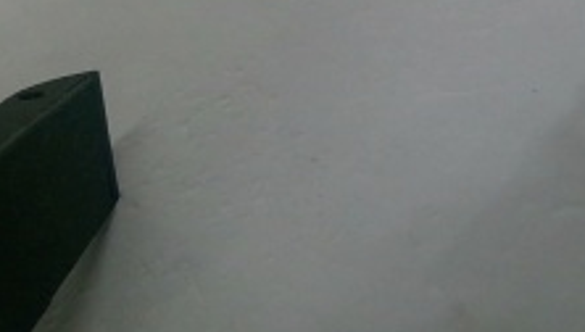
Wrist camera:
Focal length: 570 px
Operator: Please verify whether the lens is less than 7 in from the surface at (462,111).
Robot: Yes.
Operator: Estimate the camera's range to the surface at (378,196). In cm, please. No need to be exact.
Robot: Approx. 10 cm.
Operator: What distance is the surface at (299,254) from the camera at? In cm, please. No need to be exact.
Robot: Approx. 10 cm.
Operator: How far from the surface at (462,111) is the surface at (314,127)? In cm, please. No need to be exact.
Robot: Approx. 3 cm.
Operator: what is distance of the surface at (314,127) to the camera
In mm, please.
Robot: Approx. 103 mm.
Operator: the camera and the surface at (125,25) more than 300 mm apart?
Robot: No.
